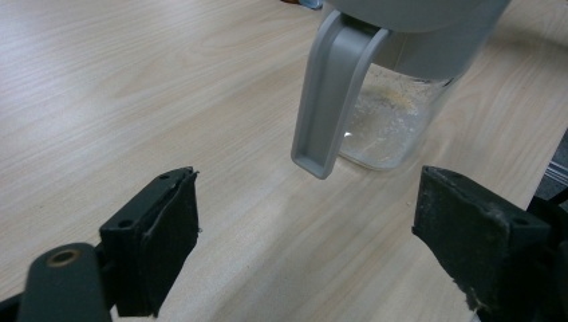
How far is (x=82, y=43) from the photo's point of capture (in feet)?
0.797

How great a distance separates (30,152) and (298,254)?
0.166 m

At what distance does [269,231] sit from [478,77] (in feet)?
0.760

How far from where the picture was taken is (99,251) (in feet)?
0.211

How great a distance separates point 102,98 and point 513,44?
37.7 centimetres

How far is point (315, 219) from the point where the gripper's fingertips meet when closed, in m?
0.049

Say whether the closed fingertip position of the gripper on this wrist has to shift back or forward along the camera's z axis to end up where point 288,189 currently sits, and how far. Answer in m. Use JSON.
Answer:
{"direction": "forward", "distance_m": 0.053}

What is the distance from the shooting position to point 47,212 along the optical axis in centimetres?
14.7

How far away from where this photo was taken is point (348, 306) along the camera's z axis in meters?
0.129

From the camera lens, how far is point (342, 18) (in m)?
0.108

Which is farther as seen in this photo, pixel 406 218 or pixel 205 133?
pixel 205 133

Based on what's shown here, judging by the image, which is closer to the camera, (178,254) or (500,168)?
(178,254)

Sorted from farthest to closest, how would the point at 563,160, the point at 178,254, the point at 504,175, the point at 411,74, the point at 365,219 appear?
the point at 563,160
the point at 504,175
the point at 365,219
the point at 411,74
the point at 178,254

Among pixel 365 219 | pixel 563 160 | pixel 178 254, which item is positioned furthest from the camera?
pixel 563 160

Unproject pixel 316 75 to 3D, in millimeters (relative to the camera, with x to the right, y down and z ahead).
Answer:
(13, -34, 115)

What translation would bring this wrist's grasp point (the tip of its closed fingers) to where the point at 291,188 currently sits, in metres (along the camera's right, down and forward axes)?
(-0.005, 0.008, 0.053)

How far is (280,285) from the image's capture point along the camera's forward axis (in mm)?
134

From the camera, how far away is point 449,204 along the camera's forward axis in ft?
0.259

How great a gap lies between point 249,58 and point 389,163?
0.146m

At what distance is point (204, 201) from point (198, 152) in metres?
0.036

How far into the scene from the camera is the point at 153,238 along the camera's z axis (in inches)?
2.62

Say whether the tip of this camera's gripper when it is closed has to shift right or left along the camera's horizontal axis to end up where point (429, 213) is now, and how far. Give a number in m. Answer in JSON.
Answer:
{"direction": "right", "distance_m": 0.035}

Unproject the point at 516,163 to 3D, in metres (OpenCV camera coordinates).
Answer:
(0.154, 0.001, 0.191)

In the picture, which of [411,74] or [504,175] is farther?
[504,175]

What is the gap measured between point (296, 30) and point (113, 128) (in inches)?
7.36

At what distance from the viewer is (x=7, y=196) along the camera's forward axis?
15.1 centimetres

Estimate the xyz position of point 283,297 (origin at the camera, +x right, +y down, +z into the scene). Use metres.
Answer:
(0.000, 0.061, 0.130)
